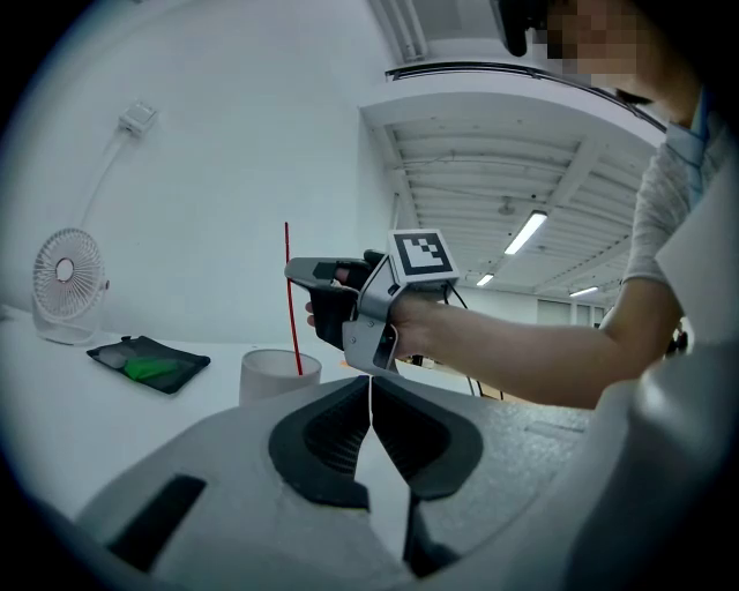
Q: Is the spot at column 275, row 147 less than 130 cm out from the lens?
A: yes
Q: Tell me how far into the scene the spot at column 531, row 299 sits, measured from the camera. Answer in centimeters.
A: roughly 377.2 cm
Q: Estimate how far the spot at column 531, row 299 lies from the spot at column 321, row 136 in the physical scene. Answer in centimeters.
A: roughly 568.4 cm
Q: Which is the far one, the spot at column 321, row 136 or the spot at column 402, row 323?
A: the spot at column 321, row 136
